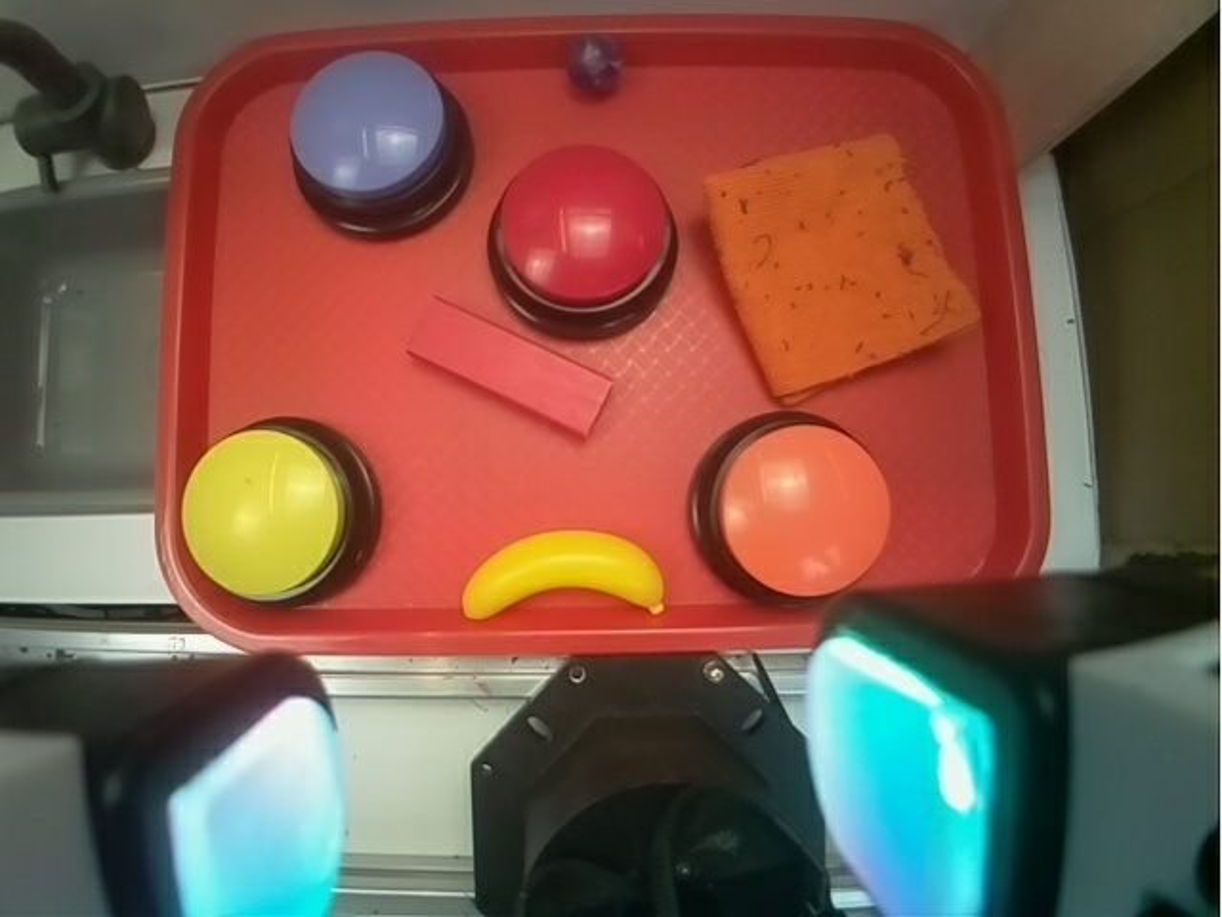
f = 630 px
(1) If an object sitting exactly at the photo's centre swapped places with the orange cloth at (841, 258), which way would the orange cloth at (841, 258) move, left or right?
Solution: Left
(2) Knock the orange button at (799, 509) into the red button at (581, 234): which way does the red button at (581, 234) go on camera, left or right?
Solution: Left
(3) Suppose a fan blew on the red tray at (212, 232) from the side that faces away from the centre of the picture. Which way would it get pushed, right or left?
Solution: Right
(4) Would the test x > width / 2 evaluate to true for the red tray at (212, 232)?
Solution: No
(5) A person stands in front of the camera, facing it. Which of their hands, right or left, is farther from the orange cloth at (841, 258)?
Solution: Right
